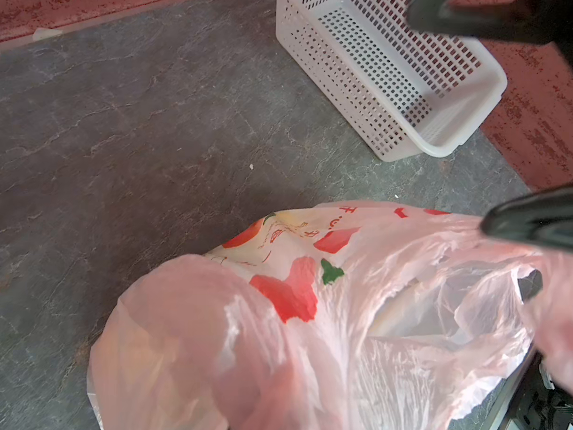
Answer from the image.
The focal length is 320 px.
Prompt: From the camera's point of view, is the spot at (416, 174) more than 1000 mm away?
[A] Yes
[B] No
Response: B

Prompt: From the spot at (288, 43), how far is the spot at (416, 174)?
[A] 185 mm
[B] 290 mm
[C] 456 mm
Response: B

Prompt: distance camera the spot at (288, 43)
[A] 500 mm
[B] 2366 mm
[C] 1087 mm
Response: A

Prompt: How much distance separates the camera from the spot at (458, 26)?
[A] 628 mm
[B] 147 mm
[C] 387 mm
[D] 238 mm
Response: B

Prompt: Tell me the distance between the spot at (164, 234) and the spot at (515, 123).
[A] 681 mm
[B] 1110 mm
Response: A

